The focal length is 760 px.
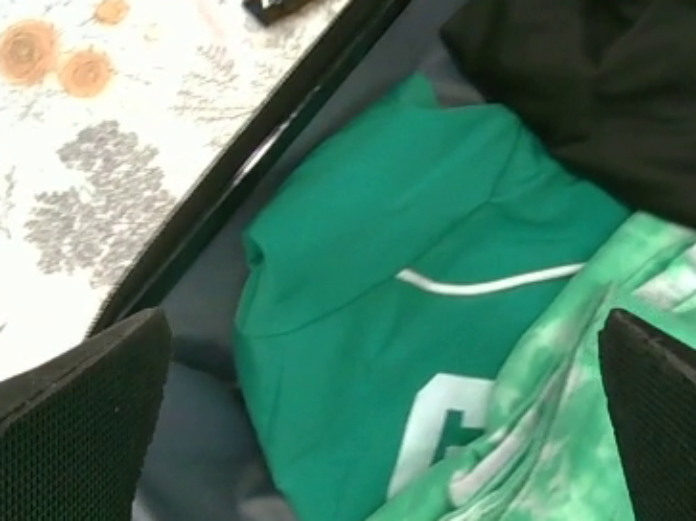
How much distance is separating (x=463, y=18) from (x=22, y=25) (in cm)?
26.7

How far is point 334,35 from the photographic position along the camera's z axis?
268 millimetres

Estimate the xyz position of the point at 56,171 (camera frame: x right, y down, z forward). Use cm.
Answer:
(-15.9, -4.9, 41.9)

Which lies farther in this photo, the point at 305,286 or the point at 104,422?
the point at 305,286

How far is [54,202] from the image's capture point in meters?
0.417

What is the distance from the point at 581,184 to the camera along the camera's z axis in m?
0.308

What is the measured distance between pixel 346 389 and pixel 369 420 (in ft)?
0.050

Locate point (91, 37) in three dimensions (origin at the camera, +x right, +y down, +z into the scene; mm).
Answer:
(-144, -125, 424)

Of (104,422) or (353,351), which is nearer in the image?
(104,422)

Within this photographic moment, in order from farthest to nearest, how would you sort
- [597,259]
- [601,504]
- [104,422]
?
[597,259], [601,504], [104,422]

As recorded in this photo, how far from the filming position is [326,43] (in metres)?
0.268

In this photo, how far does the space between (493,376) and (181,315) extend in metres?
0.123

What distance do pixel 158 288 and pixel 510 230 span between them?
0.139m

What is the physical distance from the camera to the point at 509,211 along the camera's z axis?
30.3 cm

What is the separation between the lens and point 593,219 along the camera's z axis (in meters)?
0.304

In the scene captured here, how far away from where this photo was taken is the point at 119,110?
1.365 feet

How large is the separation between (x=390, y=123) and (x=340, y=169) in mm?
27

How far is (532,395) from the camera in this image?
0.277 meters

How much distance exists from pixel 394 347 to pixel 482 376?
36 mm

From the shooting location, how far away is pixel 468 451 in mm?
275

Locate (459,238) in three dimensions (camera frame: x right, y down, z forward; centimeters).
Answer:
(4.5, -0.9, 30.1)

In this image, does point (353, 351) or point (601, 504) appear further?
point (353, 351)

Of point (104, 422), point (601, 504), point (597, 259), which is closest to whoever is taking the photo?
point (104, 422)
